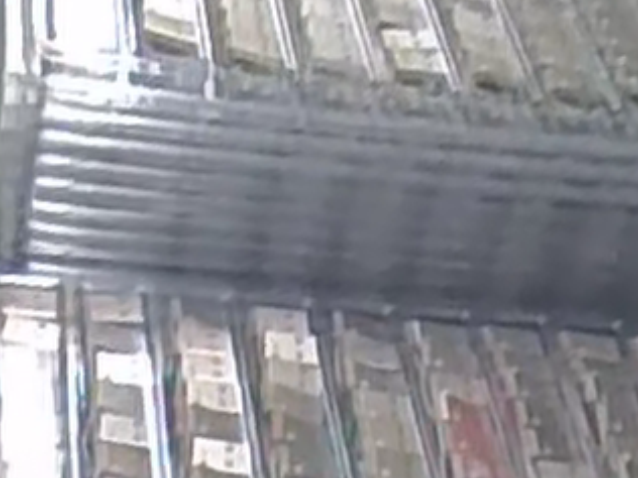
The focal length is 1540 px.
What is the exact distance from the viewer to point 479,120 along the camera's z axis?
0.516 meters

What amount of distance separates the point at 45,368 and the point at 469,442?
136mm

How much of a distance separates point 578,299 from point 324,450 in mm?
145

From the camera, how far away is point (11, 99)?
1.571ft

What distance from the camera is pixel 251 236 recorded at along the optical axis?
527mm

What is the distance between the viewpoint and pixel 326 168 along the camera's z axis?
0.513 metres

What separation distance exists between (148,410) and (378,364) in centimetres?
8.5

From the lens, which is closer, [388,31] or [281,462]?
[281,462]

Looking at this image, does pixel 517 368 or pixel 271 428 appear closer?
pixel 271 428

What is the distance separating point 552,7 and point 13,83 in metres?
0.205

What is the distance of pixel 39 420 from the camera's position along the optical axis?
458 mm

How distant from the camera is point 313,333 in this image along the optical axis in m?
0.515

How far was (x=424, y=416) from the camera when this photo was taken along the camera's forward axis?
0.497 m

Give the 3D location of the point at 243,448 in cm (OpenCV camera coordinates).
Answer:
(-2.3, 6.4, 46.9)

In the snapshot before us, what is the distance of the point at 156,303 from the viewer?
0.499m

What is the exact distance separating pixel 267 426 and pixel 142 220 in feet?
0.278

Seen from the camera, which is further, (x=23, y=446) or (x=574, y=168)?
(x=574, y=168)

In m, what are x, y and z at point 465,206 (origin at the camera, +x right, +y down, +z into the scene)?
(0.050, -0.011, 0.534)

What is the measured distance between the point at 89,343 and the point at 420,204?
0.126 m

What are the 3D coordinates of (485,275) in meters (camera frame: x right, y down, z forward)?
(0.060, 0.013, 0.559)

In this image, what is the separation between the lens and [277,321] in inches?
20.08
